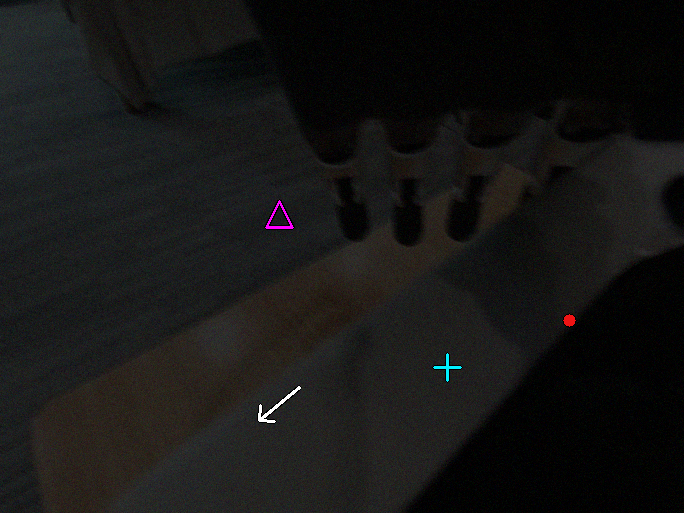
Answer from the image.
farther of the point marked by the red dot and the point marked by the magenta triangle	The point marked by the magenta triangle
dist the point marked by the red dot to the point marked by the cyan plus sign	1.2 in
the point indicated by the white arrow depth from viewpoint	3.0 in
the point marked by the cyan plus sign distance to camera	3.3 in
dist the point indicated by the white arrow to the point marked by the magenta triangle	32.1 in
